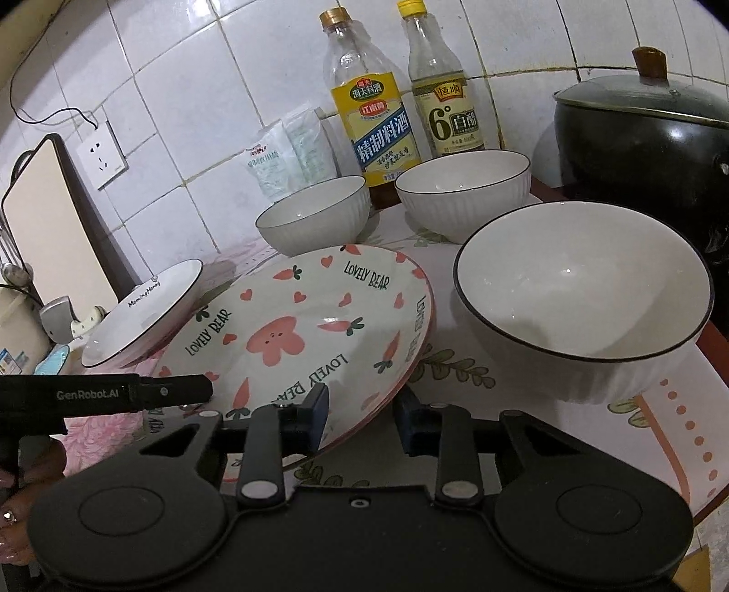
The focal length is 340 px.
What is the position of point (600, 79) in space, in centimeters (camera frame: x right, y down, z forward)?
(27.4, -27.0, 23.9)

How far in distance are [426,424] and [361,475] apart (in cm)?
6.7

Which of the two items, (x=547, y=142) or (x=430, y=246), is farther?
(x=547, y=142)

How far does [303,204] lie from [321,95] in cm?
15.8

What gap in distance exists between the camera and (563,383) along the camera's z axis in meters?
0.099

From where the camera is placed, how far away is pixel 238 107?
376 millimetres

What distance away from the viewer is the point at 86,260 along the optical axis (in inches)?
17.86

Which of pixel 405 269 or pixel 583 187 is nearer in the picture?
pixel 405 269

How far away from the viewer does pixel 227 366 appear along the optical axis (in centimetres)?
23.9

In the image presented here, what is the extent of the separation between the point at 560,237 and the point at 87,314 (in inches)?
28.80

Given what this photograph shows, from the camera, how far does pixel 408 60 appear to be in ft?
1.114

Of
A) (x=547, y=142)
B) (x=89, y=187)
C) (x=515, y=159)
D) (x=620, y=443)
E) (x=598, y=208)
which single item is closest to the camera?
(x=620, y=443)

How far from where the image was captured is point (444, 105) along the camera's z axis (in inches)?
12.73

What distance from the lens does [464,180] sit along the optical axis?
29.9 cm

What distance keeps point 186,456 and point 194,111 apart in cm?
48.4

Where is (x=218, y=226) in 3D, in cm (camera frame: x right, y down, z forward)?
(-21.8, -14.0, 48.3)

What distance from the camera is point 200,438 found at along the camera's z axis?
7.5 centimetres

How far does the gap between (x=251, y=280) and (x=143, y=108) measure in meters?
0.366

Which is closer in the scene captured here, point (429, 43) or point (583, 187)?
point (583, 187)

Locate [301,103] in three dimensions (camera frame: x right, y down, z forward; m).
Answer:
(-0.076, -0.279, 0.378)

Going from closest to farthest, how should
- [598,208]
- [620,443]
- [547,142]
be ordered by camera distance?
[620,443], [598,208], [547,142]

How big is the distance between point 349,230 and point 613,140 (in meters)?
0.254

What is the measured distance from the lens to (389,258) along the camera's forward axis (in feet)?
0.758
